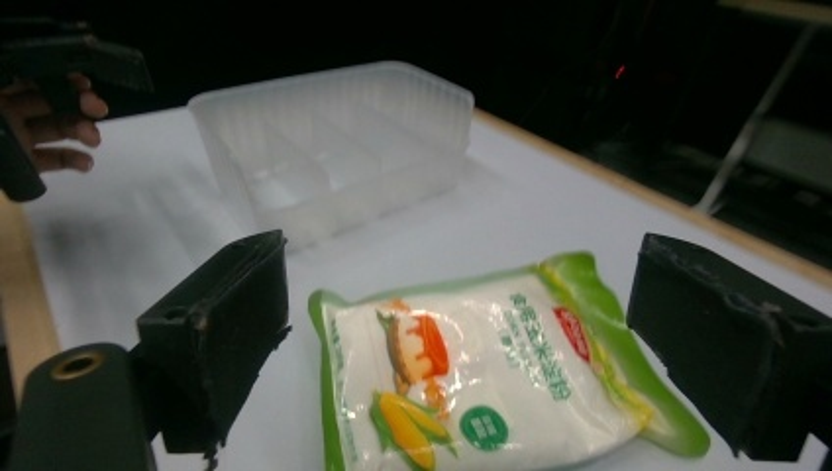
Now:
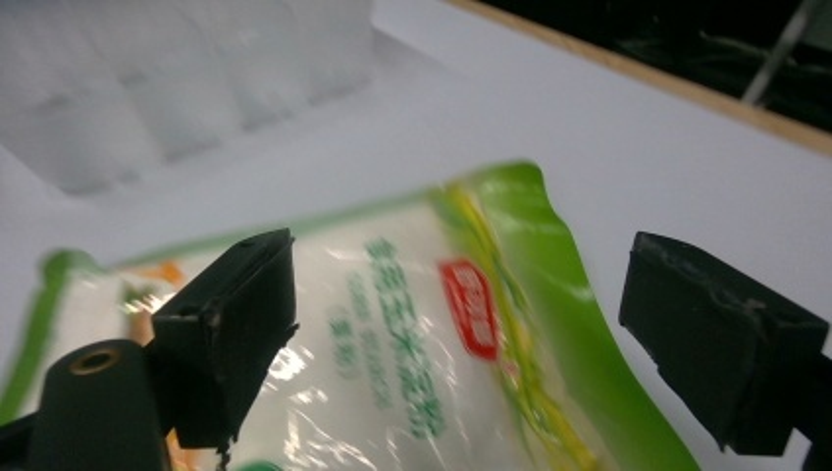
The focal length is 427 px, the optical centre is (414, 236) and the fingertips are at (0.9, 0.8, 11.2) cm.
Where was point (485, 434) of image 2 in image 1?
[592, 398]
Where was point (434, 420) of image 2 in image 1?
[564, 391]
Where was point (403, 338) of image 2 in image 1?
[539, 347]
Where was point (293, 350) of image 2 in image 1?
[483, 352]
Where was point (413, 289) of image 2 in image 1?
[541, 322]
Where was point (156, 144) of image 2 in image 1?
[333, 225]
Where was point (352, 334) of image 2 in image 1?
[513, 344]
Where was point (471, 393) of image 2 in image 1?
[581, 378]
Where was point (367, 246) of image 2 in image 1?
[513, 297]
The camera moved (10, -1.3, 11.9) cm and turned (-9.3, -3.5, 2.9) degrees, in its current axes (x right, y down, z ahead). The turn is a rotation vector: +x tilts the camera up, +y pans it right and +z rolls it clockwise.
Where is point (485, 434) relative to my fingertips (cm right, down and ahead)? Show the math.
In image 1: (592, 398)
Lens distortion: small
Without the rotation = (592, 398) rotated by (9.3, 3.5, -2.9) degrees = (621, 316)
Shift in x = 621 − 485 = 136 px
Pixels from centre = 621 − 414 = 207 px
Depth = (focal length × move right − pixels from centre × move ahead) / shift = (427 × 10 − 207 × 11.9) / 136 = (4270 − 2463.3) / 136 = 1806.7 / 136 = 13.3 cm
Right of the camera = (x − centre x) × depth / focal length = (485 − 414) × 13.3 / 427 = 2.2 cm
Down from the camera = (y − centre y) × depth / focal length = (434 − 236) × 13.3 / 427 = 6.2 cm
From the fingertips = (right, down, depth) − fingertips = (2.2, 6.2, 13.3) − (0.9, 0.8, 11.2) = (1.3, 5.4, 2.1) cm
Between the fingers? no
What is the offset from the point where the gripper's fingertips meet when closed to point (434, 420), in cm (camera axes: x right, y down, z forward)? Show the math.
In image 1: (564, 391)
Lens distortion: small
Without the rotation = (564, 391) rotated by (9.3, 3.5, -2.9) degrees = (593, 311)
Shift in x = 593 − 434 = 159 px
Pixels from centre = 593 − 414 = 179 px
Depth = (focal length × move right − pixels from centre × move ahead) / shift = (427 × 10 − 179 × 11.9) / 159 = (4270 − 2130.1) / 159 = 2139.9 / 159 = 13.5 cm
Right of the camera = (x − centre x) × depth / focal length = (434 − 414) × 13.5 / 427 = 0.6 cm
Down from the camera = (y − centre y) × depth / focal length = (420 − 236) × 13.5 / 427 = 5.8 cm
From the fingertips = (right, down, depth) − fingertips = (0.6, 5.8, 13.5) − (0.9, 0.8, 11.2) = (-0.3, 5.0, 2.3) cm
Between the fingers? no
